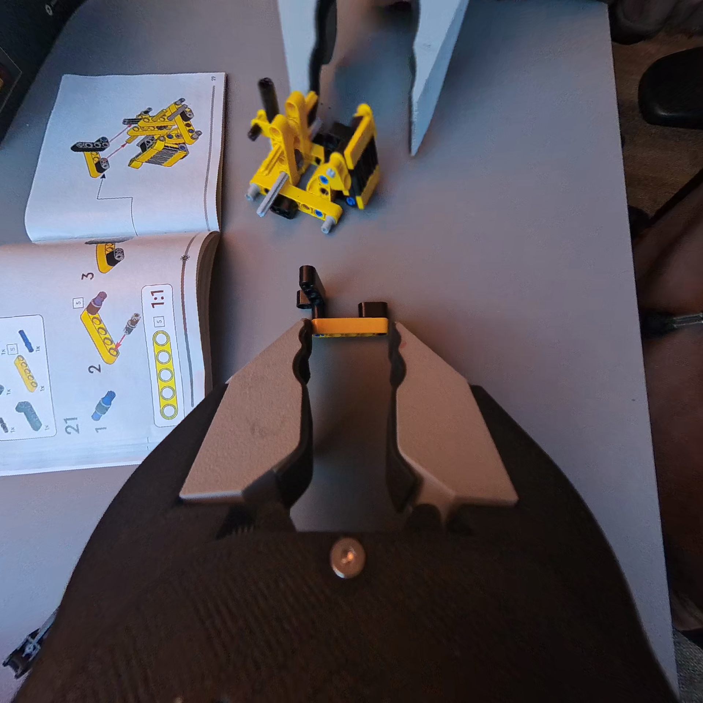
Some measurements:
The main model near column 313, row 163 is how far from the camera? Depth: 16.8 centimetres.
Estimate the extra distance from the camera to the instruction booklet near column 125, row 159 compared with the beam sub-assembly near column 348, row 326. About 2.6 centimetres.
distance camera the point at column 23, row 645 Roughly 11.5 centimetres.
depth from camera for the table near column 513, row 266 16.7 centimetres or so.
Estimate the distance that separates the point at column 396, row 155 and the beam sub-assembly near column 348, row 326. The distance is about 11.8 centimetres.
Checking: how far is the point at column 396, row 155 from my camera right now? About 18.3 centimetres from the camera.
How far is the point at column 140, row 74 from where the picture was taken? About 19.2 centimetres.
